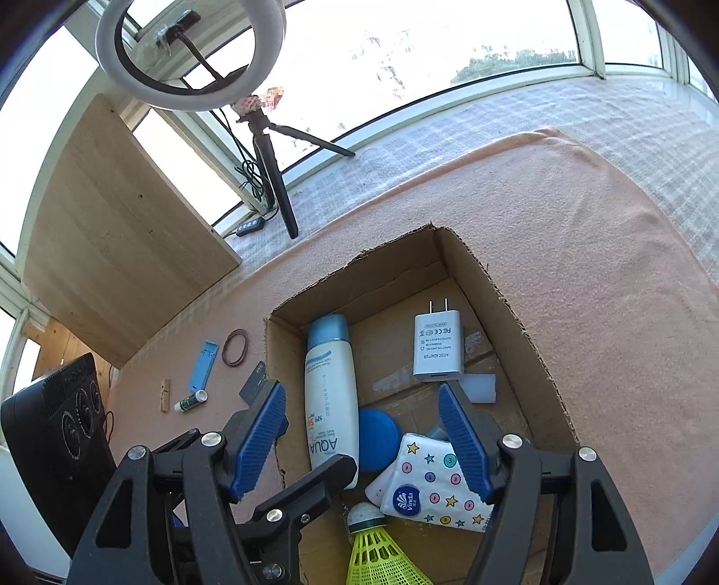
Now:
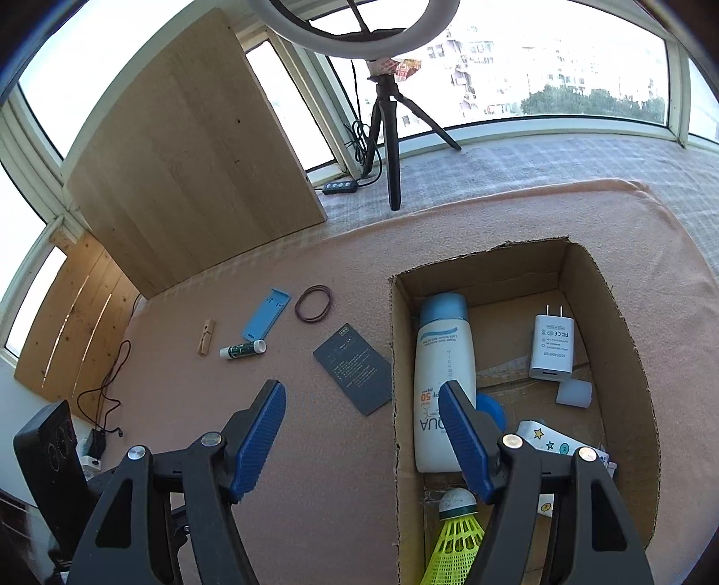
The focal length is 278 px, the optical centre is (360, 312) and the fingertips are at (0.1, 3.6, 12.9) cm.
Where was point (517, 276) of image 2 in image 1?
[393, 279]
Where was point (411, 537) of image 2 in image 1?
[325, 550]
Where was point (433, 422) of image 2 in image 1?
[318, 445]
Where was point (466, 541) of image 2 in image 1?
[380, 551]
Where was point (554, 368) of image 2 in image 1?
[438, 370]
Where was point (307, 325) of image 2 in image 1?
[233, 369]
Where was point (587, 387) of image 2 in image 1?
[489, 380]
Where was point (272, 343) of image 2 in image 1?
[211, 390]
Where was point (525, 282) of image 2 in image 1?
[407, 281]
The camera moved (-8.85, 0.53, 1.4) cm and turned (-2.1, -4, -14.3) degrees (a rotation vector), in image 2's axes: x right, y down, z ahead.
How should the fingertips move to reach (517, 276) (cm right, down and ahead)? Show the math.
In image 1: (393, 279)
Lens distortion: too large to triangulate
Depth by eye ≈ 21.9 cm
Right of the camera ≈ 14.0 cm
Down from the camera ≈ -3.2 cm
Offset = (right, down, depth) − fingertips = (14.0, -3.2, 21.9) − (0.1, 3.6, 12.9) = (13.9, -6.8, 9.0) cm
Would closing now pinch that exact spot? no
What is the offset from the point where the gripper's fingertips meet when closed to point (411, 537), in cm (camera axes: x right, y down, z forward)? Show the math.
In image 1: (325, 550)
Lens distortion: too large to triangulate
Depth by eye ≈ 13.4 cm
Right of the camera ≈ 3.3 cm
Down from the camera ≈ 14.5 cm
Offset = (right, down, depth) − fingertips = (3.3, 14.5, 13.4) − (0.1, 3.6, 12.9) = (3.2, 10.9, 0.5) cm
Would closing now pinch that exact spot? no
